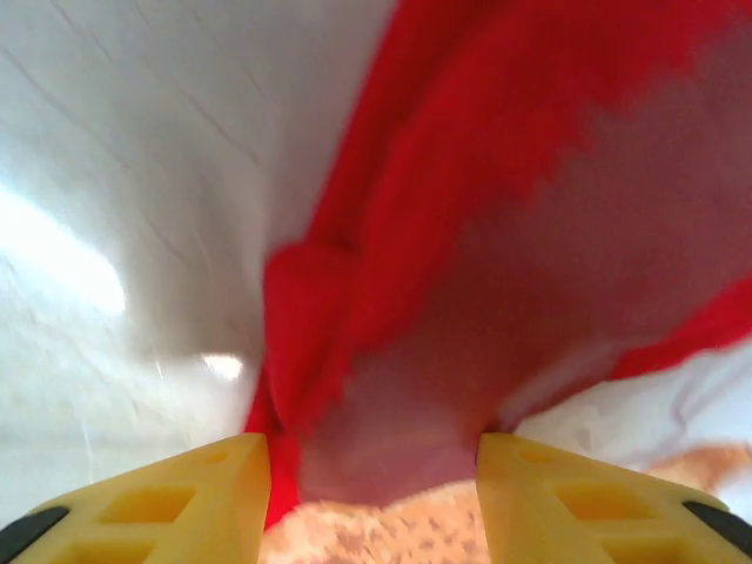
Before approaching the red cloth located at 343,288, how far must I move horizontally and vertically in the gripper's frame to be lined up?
Shift 0.6 cm to the left and 3.2 cm up.
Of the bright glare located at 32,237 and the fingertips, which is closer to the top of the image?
The bright glare located at 32,237 is nearer the top of the image than the fingertips.
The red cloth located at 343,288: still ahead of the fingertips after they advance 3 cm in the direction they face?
Nope
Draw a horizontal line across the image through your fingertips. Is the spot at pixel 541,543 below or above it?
The spot at pixel 541,543 appears below the fingertips in the image.
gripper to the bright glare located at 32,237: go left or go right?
It's left for the bright glare located at 32,237.
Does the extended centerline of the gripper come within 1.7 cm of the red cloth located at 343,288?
Nope
